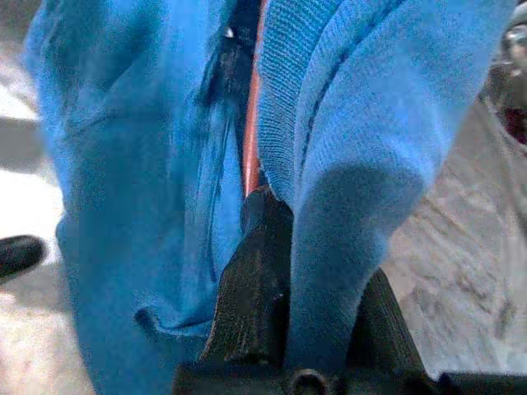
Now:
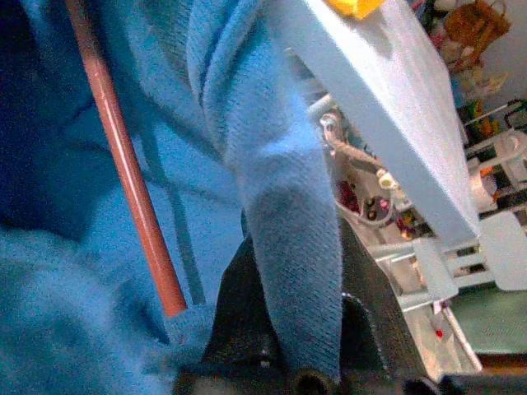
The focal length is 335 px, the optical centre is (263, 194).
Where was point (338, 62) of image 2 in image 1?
out of view
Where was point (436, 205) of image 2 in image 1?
out of view
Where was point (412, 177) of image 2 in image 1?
out of view
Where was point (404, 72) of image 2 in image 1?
out of view
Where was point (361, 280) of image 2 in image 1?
on the gripper
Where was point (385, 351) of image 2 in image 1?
on the gripper
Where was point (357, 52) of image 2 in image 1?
out of view
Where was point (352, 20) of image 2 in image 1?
out of view
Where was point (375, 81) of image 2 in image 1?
out of view
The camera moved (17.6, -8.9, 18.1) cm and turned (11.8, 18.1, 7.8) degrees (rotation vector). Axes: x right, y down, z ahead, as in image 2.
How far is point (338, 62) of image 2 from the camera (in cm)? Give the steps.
In image 1: out of view, so can't triangulate
Depth by eye ≈ 37.1 cm
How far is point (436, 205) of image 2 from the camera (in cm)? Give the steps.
In image 1: out of view, so can't triangulate
Depth by eye ≈ 43.5 cm
